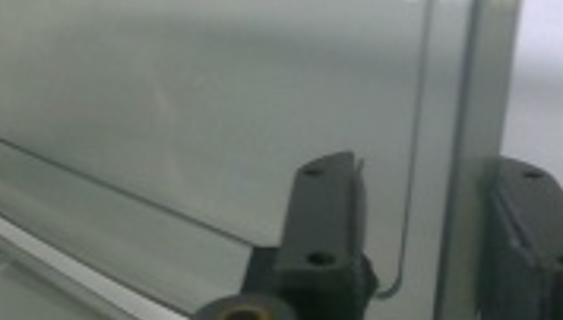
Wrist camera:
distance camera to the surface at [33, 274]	158 mm
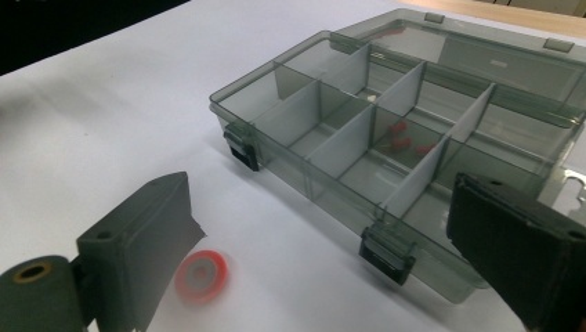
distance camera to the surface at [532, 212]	68 mm
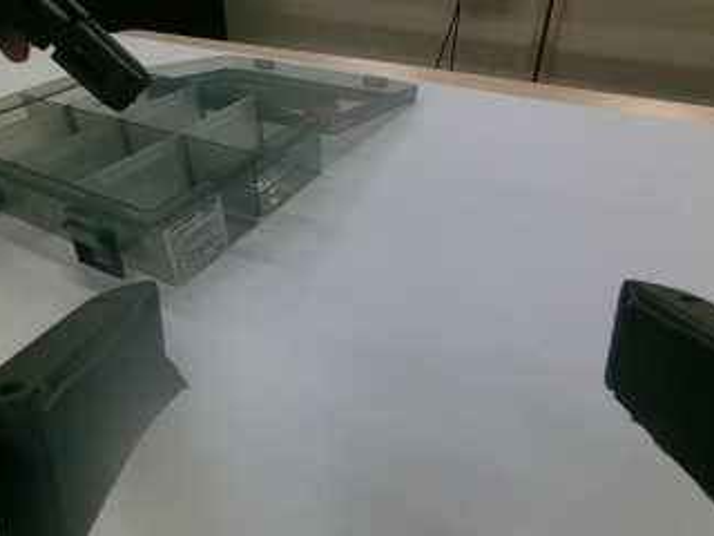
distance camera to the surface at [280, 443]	156 mm
